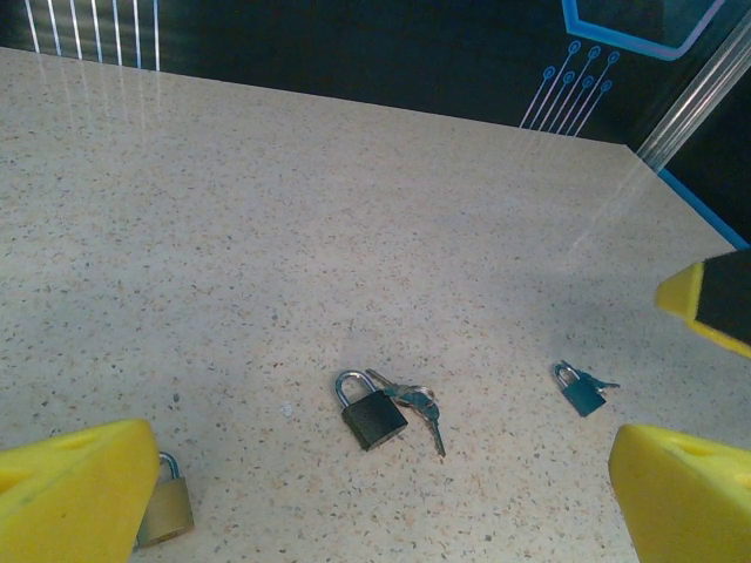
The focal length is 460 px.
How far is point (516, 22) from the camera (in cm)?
57.4
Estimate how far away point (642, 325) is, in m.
0.441
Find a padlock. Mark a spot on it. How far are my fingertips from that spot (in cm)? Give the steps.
Where the fingertips would meet: at (381, 448), depth ≈ 9.3 cm
Padlock: at (373, 419), depth ≈ 27.7 cm
Forward = object depth − fingertip depth = 27.7 − 9.3 = 18.4 cm
Right of the fingertips ≈ -0.2 cm
Down from the fingertips ≈ 5.0 cm
Total distance = √(forward² + right² + down²) = √(18.4² + (-0.2)² + 5.0²) = 19.1 cm
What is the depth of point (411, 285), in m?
0.385
